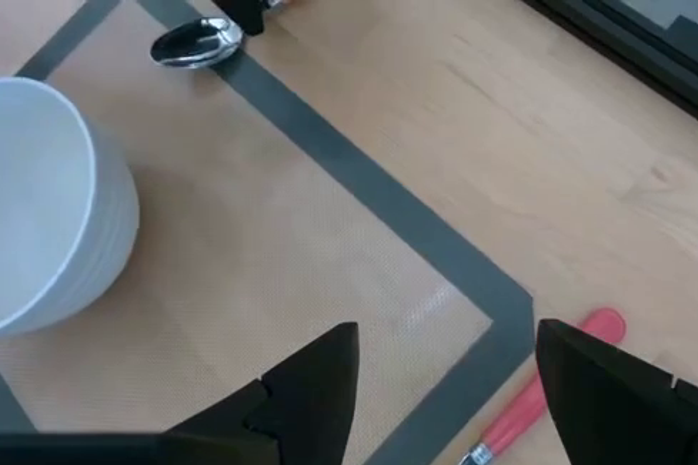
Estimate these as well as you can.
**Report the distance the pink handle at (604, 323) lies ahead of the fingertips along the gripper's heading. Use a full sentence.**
Counting only the direction the gripper points, the pink handle at (604, 323) is ahead of the jaw tips by 4.7 in.

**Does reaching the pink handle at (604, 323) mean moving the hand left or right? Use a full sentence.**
Horizontally, the pink handle at (604, 323) is offset from the gripper to the right.

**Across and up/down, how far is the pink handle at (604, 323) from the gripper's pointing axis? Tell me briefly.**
You'd move 3.8 in right and 2.4 in down.

